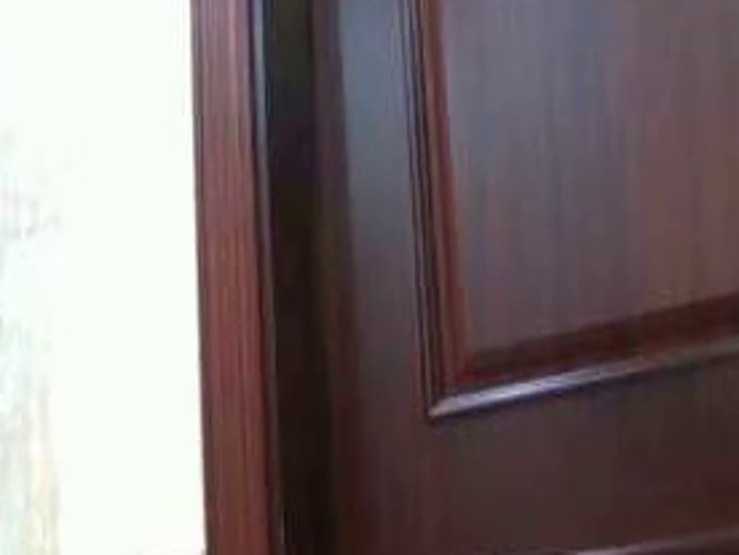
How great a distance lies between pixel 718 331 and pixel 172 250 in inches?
22.34

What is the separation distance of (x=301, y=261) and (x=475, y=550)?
0.972 ft

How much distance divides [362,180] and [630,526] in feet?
1.354

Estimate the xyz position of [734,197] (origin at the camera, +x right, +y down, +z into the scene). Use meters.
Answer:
(0.354, -0.061, 0.817)

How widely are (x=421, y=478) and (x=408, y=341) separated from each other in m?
0.111

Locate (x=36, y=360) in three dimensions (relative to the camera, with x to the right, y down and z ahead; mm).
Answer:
(-359, 72, 1019)

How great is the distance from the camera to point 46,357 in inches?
39.88

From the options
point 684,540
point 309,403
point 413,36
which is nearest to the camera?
point 684,540

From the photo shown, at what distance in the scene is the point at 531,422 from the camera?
86.2 cm

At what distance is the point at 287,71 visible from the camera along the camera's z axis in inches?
39.56

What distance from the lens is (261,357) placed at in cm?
88.0

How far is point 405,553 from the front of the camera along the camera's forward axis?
890mm

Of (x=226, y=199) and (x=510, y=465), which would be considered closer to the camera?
(x=510, y=465)

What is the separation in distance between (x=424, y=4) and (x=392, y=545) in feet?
1.482

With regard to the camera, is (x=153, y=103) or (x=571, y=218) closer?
(x=571, y=218)

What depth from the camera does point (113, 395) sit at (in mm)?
967

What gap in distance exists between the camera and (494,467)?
0.869 metres

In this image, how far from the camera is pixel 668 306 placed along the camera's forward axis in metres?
0.825

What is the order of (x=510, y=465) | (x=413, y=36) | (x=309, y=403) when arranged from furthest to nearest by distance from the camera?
(x=413, y=36) > (x=309, y=403) > (x=510, y=465)

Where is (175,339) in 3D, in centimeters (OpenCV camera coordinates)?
(-19.8, 5.1, 95.1)

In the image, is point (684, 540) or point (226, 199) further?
point (226, 199)

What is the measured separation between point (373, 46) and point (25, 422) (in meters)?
0.492

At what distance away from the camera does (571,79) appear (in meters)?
0.918
